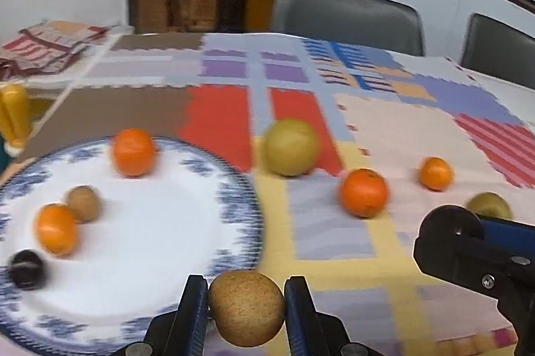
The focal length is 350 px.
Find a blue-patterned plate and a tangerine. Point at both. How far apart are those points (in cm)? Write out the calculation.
Blue-patterned plate: at (168, 225), depth ≈ 24.8 cm
Tangerine: at (363, 188), depth ≈ 25.9 cm
Gap in the image plane ≈ 14.7 cm
Depth gap = 25.9 - 24.8 = 1.1 cm
Total distance = sqrt(gap in the image plane^2 + depth gap^2) = sqrt(14.7^2 + 1.1^2) = 14.7 cm
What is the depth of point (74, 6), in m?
1.323
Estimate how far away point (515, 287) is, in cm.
9.0
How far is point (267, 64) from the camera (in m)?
0.511
